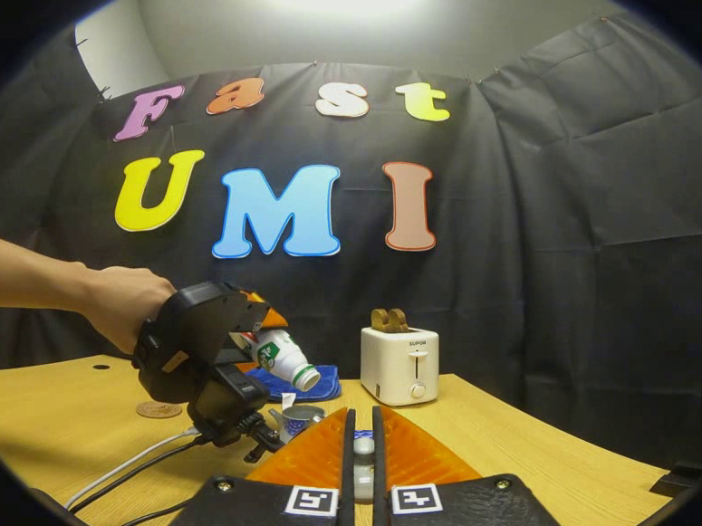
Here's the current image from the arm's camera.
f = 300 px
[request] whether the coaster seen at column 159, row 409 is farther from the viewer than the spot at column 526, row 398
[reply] no
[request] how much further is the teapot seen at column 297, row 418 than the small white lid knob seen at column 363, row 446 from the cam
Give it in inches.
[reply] roughly 8.0in
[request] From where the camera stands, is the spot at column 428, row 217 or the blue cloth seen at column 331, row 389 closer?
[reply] the blue cloth seen at column 331, row 389
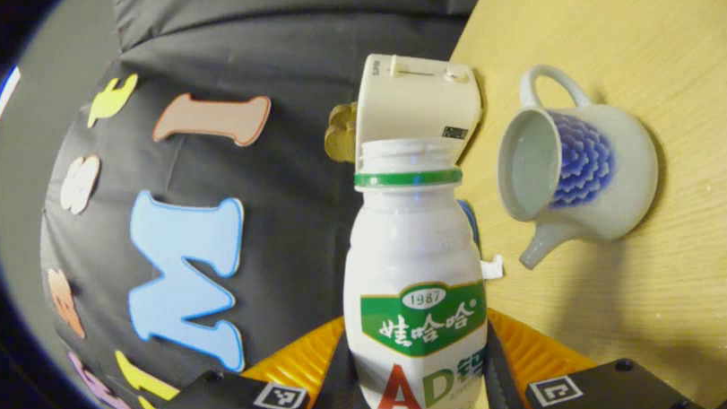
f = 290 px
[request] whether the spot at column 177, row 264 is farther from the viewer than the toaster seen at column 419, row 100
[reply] yes
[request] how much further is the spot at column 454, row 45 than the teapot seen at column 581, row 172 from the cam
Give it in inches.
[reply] roughly 15.0in
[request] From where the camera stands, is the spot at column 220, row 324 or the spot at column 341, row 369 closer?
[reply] the spot at column 341, row 369
